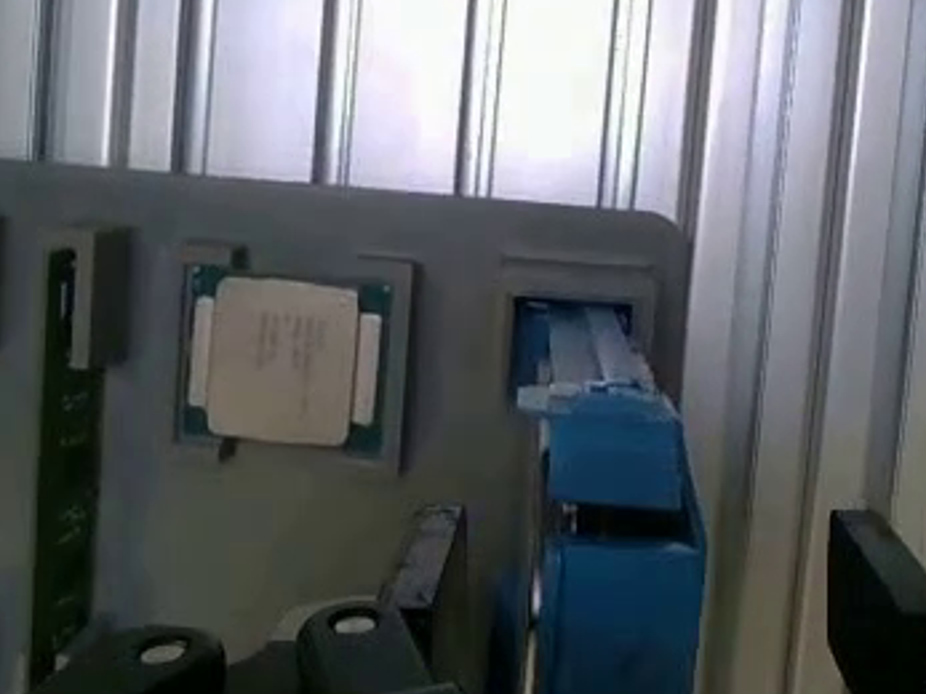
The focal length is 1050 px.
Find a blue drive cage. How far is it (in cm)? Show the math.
Pixel: (620, 553)
Edge pixels: (540, 527), (700, 519)
Size in the image = √((700 − 540)² + (527 − 519)²) = 160 px
Real size ≈ 2.1 cm
Distance = focal length × real size ÷ size in the image = 1050 × 2.1 ÷ 160 = 13.8 cm
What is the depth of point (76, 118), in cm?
28.5
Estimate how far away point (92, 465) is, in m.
0.282
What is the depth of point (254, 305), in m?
0.269
